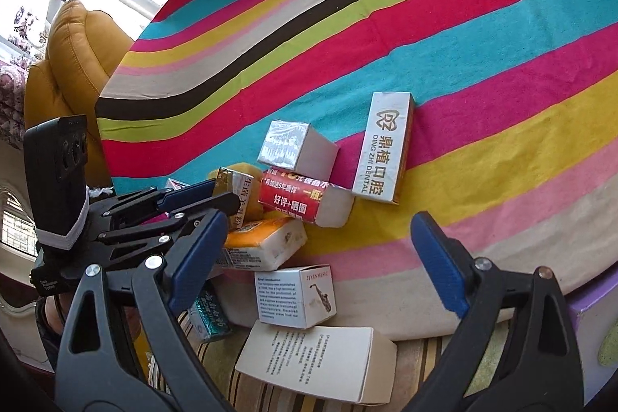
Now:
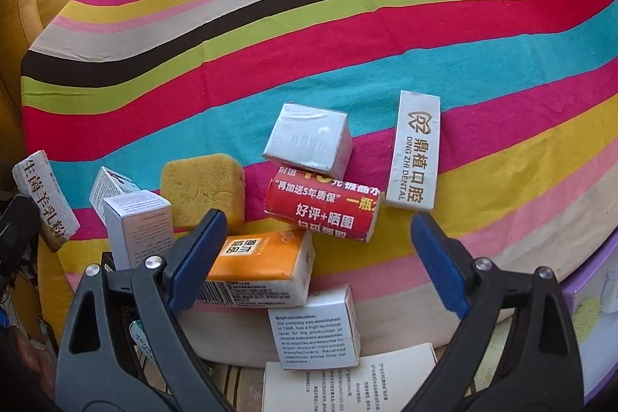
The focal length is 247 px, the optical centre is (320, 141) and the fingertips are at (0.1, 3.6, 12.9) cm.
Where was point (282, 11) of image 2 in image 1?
[298, 33]
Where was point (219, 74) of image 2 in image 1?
[252, 98]
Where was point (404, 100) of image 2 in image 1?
[375, 101]
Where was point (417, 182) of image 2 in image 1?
[378, 176]
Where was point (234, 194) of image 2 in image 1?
[252, 191]
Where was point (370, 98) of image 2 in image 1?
[356, 102]
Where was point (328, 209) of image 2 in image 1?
[291, 198]
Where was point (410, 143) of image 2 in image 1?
[376, 140]
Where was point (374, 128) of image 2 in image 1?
[358, 129]
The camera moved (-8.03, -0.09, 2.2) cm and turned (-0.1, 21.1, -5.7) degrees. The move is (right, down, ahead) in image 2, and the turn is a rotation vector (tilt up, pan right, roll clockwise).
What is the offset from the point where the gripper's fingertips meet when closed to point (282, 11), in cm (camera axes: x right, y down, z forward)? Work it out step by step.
Same point in image 1: (298, 33)
Lens distortion: large, but it has little effect on this depth
Without the rotation = (298, 33) rotated by (0.1, -21.1, 5.7) degrees = (211, 15)
Shift in x = 211 - 282 = -71 px
Pixels from centre = 211 - 320 = -109 px
Depth = (focal length * move right - pixels from centre * move ahead) / shift = (247 * (-8.03) - (-109) * 2.2) / (-71) = (-1983.41 - (-239.8)) / (-71) = -1743.61 / (-71) = 24.6 cm
Right of the camera: about -4.3 cm
Down from the camera: about -14.5 cm
Offset = (right, down, depth) - fingertips = (-4.3, -14.5, 24.6) - (0.1, 3.6, 12.9) = (-4.4, -18.1, 11.7) cm
Between the fingers? no
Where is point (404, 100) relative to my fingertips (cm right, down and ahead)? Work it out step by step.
Same point in image 1: (375, 101)
Lens distortion: small
Without the rotation = (375, 101) rotated by (0.1, -21.1, 5.7) degrees = (287, 102)
Shift in x = 287 - 404 = -117 px
Pixels from centre = 287 - 320 = -33 px
Depth = (focal length * move right - pixels from centre * move ahead) / shift = (247 * (-8.03) - (-33) * 2.2) / (-117) = (-1983.41 - (-72.6)) / (-117) = -1910.81 / (-117) = 16.3 cm
Right of the camera: about 5.8 cm
Down from the camera: about -2.8 cm
Offset = (right, down, depth) - fingertips = (5.8, -2.8, 16.3) - (0.1, 3.6, 12.9) = (5.7, -6.4, 3.4) cm
Between the fingers? no
